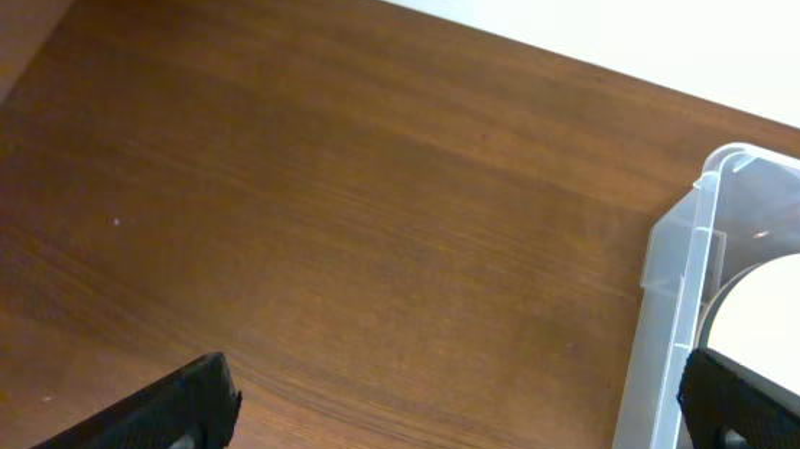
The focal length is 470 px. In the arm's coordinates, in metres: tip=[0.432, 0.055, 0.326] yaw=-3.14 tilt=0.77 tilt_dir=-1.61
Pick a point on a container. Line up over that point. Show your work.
Container: pixel (771, 207)
Going straight down, the gripper lands at: (445, 366)
Gap right in the picture ≈ 0.261 m
Gap up in the picture ≈ 0.126 m
Picture right, in the arm's axes = (cos(yaw), sin(yaw)) = (cos(-3.14), sin(-3.14)) = (-1.000, -0.002)
Picture up, in the arm's axes = (-sin(yaw), cos(yaw)) = (0.002, -1.000)
Move = gap right · picture right + gap up · picture up = 0.261 · (-1.000, -0.002) + 0.126 · (0.002, -1.000) = (-0.261, -0.127) m
New position = tip + move = (0.432, 0.055) + (-0.261, -0.127) = (0.171, -0.072) m
Distance to move = √((-0.261)² + (-0.127)²) = 0.290 m
Lined up before the move (within 0.02 m)? 0.290 ≥ 0.02, so no
